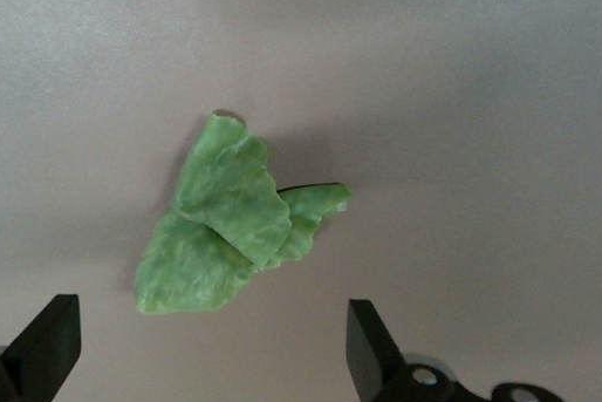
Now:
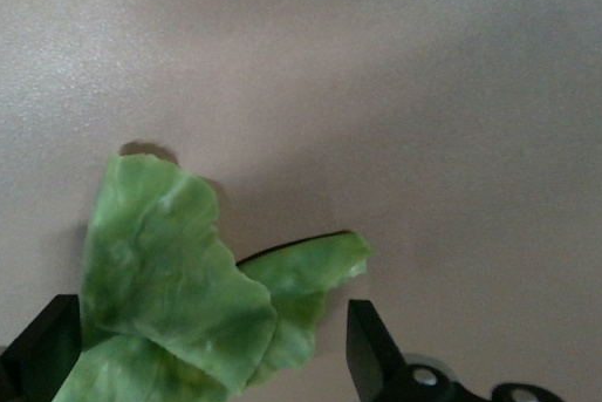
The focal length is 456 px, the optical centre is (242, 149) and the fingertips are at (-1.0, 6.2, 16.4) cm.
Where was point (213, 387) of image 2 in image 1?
[242, 267]
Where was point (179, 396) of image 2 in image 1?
[223, 268]
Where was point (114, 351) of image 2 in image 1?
[188, 234]
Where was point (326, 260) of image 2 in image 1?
[324, 197]
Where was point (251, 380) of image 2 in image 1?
[269, 262]
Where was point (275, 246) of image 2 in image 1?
[295, 186]
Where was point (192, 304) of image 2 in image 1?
[245, 209]
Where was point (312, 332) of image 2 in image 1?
[311, 236]
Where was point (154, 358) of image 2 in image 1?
[211, 242]
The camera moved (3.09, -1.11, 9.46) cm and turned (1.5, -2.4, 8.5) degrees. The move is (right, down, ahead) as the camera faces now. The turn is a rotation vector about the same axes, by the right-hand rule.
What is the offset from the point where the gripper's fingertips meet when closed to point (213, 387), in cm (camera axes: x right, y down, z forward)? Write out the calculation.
In image 1: (242, 267)
Lens distortion: small
Without the rotation = (242, 267) rotated by (-1.5, 2.4, -8.5) degrees = (280, 277)
Parallax in y = 277 − 387 = -110 px
Pixels from centre = 277 − 149 = 128 px
Depth = (focal length × move down − pixels from centre × move ahead) ÷ parallax = (456 × (-1.11) − 128 × 9.46) ÷ (-110) = (-506.16 − 1210.88) ÷ (-110) = -1717.04 ÷ (-110) = 15.6 cm
Right of the camera = (x − centre x) × depth ÷ focal length = (213 − 242) × 15.6 ÷ 456 = -1.0 cm
Down from the camera = (y − centre y) × depth ÷ focal length = (387 − 149) × 15.6 ÷ 456 = 8.1 cm
From the fingertips = (right, down, depth) − fingertips = (-1.0, 8.1, 15.6) − (-1.0, 6.2, 16.4) = (0.0, 1.9, -0.8) cm
Between the fingers? no
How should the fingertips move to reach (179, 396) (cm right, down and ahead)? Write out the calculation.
In image 1: (223, 268)
Lens distortion: small
Without the rotation = (223, 268) rotated by (-1.5, 2.4, -8.5) degrees = (261, 281)
Parallax in y = 281 − 396 = -115 px
Pixels from centre = 281 − 149 = 132 px
Depth = (focal length × move down − pixels from centre × move ahead) ÷ parallax = (456 × (-1.11) − 132 × 9.46) ÷ (-115) = (-506.16 − 1248.72) ÷ (-115) = -1754.88 ÷ (-115) = 15.3 cm
Right of the camera = (x − centre x) × depth ÷ focal length = (179 − 242) × 15.3 ÷ 456 = -2.1 cm
Down from the camera = (y − centre y) × depth ÷ focal length = (396 − 149) × 15.3 ÷ 456 = 8.3 cm
From the fingertips = (right, down, depth) − fingertips = (-2.1, 8.3, 15.3) − (-1.0, 6.2, 16.4) = (-1.1, 2.1, -1.1) cm
Between the fingers? no
